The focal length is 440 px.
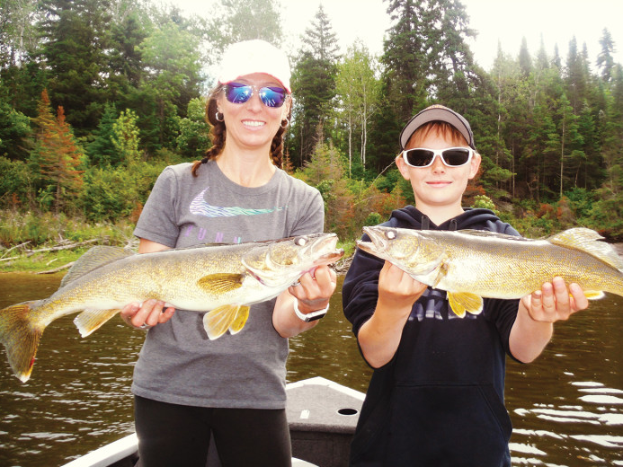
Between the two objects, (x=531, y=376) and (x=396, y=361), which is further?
(x=531, y=376)

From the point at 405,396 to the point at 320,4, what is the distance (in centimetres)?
5393

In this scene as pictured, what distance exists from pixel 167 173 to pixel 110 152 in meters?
43.1

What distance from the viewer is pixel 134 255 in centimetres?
273

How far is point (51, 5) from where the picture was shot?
48624mm

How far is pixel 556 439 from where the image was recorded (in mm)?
7771

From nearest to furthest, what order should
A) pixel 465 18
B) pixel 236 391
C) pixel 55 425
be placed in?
1. pixel 236 391
2. pixel 55 425
3. pixel 465 18

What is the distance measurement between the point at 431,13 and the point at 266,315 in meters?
49.7

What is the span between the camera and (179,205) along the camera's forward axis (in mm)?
2702

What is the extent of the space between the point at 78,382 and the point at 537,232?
38.1 m

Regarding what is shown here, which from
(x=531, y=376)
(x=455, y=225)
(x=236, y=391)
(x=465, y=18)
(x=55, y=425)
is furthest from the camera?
(x=465, y=18)

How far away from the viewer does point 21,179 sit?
109 ft

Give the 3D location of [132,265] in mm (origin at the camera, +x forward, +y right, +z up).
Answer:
(2708, -1082, -193)

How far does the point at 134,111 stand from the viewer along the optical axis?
44.7 meters

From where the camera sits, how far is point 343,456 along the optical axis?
3.99m

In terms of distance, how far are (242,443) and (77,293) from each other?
4.45 feet

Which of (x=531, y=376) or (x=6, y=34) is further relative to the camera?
(x=6, y=34)

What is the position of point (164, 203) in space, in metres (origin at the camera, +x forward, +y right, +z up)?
(2.66, -0.88, 0.18)

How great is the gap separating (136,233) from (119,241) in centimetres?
2700

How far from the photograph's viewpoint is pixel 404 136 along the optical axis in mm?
3133

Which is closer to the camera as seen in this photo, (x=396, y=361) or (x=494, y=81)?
(x=396, y=361)

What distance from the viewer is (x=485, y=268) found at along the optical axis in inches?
101

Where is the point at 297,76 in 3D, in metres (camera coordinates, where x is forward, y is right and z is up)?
(48.90, -1.57, 17.24)
